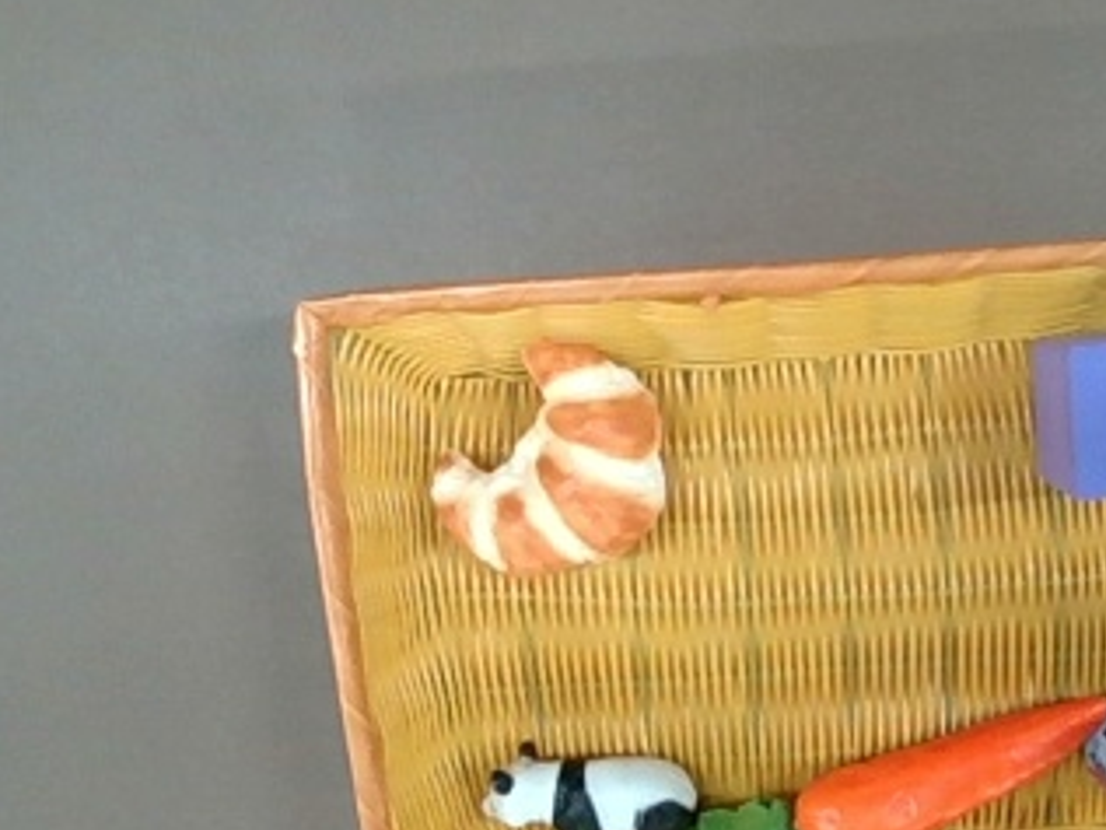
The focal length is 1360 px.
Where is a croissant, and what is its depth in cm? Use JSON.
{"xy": [575, 492], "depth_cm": 53.8}
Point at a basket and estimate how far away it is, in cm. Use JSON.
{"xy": [866, 579], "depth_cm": 59.2}
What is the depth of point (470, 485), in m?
0.560
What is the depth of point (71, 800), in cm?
60.8
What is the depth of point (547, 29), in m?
0.572
